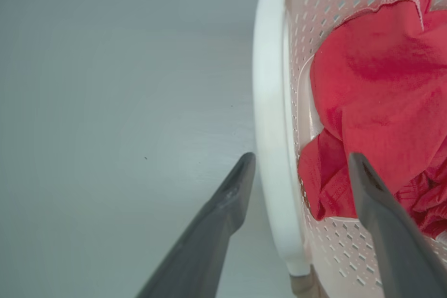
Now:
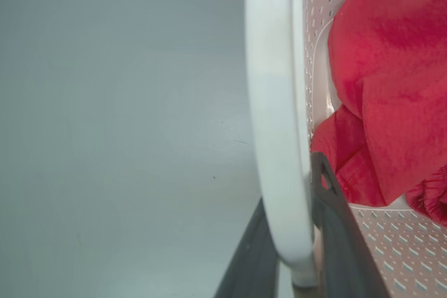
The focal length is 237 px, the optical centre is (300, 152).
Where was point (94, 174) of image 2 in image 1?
[85, 200]
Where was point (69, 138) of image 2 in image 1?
[62, 163]
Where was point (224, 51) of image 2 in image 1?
[222, 82]
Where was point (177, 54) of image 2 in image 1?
[177, 85]
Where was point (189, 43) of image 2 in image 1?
[190, 75]
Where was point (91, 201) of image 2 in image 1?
[80, 228]
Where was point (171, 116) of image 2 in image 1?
[169, 141]
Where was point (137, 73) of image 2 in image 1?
[137, 101]
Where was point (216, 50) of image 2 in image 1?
[214, 81]
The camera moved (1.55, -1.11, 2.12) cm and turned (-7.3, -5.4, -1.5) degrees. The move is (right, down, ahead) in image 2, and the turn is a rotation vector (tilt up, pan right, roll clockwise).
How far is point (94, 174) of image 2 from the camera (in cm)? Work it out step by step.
In image 1: (85, 200)
Lens distortion: too large to triangulate
Depth by eye ≈ 24.0 cm
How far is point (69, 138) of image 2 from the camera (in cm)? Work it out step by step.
In image 1: (62, 163)
Lens distortion: too large to triangulate
Depth by eye ≈ 23.3 cm
